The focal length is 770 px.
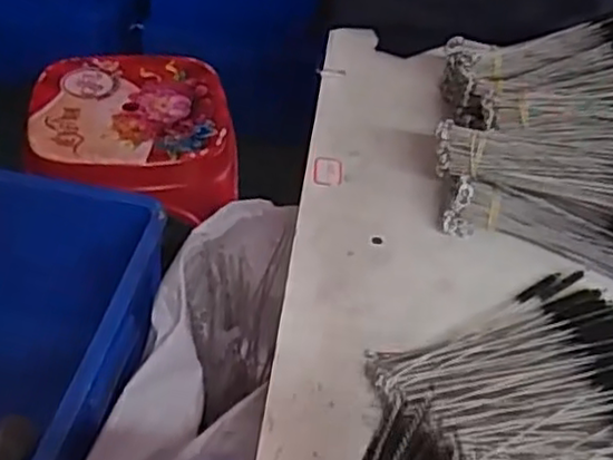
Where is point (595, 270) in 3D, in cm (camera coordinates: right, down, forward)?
(22.1, 3.0, 59.4)

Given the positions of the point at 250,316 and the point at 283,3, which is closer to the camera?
the point at 250,316

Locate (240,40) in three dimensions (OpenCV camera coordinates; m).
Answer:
(-0.143, -0.409, 1.647)

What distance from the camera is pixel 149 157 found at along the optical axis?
1.007 metres

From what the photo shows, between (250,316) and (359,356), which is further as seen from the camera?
(250,316)

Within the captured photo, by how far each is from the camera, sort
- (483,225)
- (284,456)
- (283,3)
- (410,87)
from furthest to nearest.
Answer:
(283,3) > (410,87) > (483,225) > (284,456)

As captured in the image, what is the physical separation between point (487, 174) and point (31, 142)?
64.6cm

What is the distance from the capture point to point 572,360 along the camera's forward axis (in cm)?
51.7

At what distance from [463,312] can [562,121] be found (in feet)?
0.576

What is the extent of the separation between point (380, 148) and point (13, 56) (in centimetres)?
137.0

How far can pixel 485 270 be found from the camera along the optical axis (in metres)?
0.602

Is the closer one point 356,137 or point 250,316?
point 356,137

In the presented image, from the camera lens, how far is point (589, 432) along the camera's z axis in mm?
485

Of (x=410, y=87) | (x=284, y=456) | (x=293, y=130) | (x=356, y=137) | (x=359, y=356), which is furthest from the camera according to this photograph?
(x=293, y=130)

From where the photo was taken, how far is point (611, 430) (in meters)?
0.484

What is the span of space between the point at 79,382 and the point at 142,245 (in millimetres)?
193

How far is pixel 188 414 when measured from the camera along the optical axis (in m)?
0.764

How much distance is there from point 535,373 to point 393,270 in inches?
5.40

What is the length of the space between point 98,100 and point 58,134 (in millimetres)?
104

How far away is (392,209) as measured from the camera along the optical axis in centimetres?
65.1

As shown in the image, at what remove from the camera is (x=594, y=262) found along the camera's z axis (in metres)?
0.595

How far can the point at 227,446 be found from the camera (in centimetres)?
68.2

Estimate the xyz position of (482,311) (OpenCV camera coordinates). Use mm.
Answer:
(128, 59, 571)
